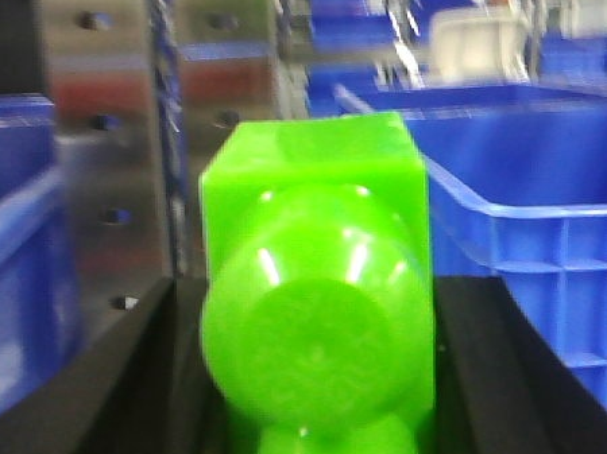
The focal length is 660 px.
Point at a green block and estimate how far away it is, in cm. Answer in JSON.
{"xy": [314, 270], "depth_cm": 8.3}
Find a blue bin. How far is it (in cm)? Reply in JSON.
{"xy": [592, 229], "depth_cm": 32.0}
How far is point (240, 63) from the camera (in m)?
0.311
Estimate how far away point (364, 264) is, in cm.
8.4
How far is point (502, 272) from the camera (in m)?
0.325
